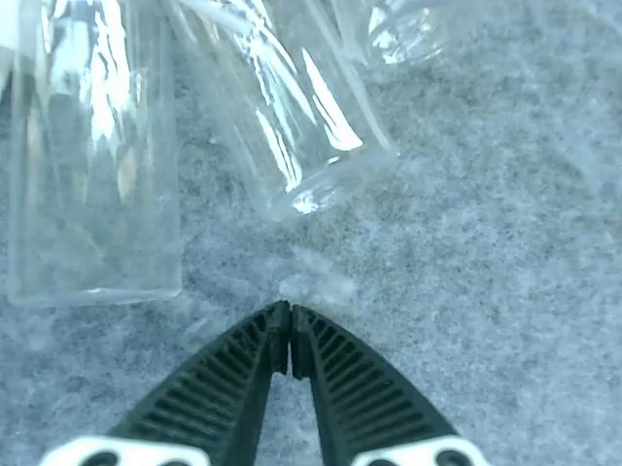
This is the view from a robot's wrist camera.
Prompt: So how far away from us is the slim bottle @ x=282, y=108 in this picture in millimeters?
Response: 143 mm.

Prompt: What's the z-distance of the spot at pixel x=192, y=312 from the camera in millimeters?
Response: 137 mm.

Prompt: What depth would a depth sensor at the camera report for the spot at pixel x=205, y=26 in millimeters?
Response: 148 mm.

